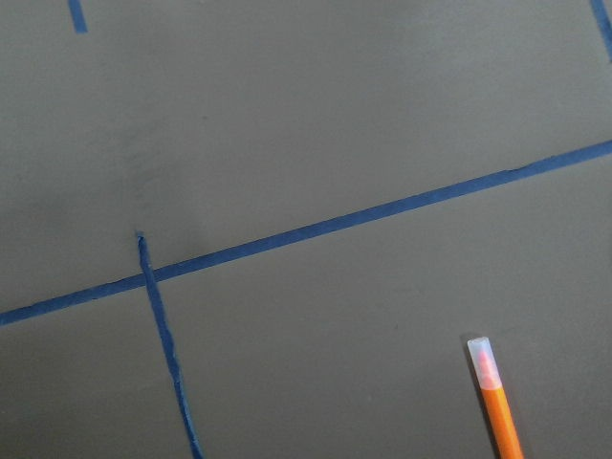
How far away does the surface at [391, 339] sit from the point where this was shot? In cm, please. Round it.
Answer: Approximately 34 cm.
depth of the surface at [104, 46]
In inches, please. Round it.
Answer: Maybe 14 in.
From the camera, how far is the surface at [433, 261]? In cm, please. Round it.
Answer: I'd say 34 cm.
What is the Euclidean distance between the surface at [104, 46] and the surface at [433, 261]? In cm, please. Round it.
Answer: Looks like 31 cm.
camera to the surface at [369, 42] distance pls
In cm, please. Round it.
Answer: It's roughly 35 cm from the lens.
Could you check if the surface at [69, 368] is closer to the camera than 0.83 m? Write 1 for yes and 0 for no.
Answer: 1
